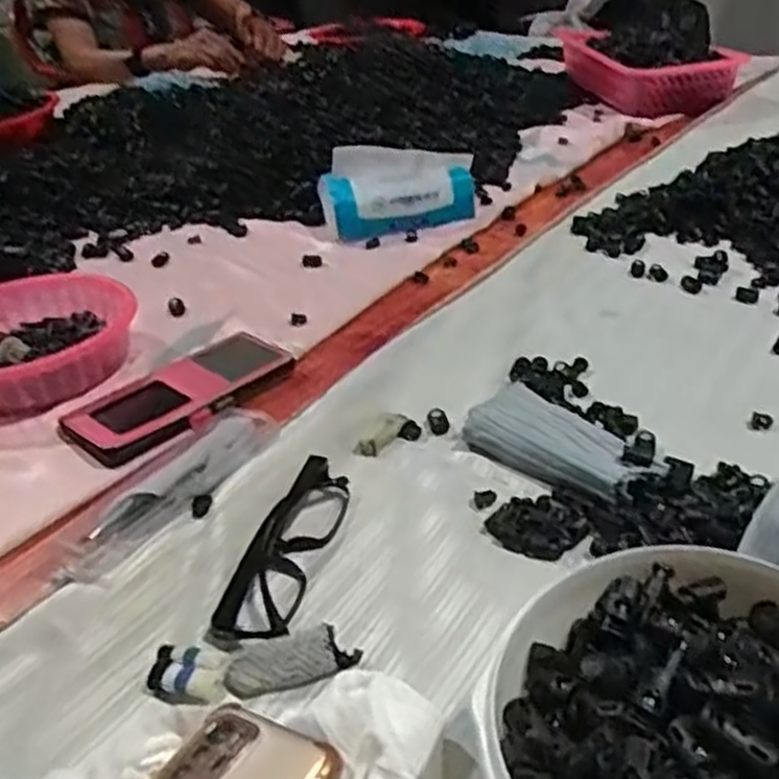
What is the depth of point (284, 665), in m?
0.396
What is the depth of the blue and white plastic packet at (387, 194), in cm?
90.4
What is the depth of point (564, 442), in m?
0.504
